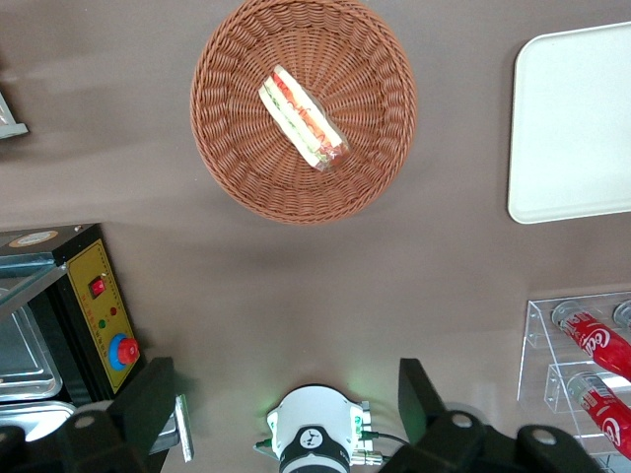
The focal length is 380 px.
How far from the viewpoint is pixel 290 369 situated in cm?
71.7

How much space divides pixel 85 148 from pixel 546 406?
0.939m

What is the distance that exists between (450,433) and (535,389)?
77.8 centimetres

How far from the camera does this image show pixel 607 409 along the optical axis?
54.1 cm

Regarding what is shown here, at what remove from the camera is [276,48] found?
500mm

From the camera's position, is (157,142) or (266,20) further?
(157,142)

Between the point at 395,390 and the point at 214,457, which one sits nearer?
the point at 395,390

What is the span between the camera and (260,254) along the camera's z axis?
2.061ft

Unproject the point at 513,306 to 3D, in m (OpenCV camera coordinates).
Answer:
(0.340, 0.114, 0.664)

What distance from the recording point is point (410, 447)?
0.287 ft

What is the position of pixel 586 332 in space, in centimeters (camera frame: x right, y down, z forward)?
(41.1, 13.9, 58.2)

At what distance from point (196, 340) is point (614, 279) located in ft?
2.408

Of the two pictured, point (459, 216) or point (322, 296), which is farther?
point (322, 296)

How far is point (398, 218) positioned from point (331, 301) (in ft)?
0.600

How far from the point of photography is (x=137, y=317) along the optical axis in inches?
26.61

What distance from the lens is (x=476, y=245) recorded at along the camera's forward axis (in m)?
0.621

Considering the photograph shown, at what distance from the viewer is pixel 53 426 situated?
579 mm
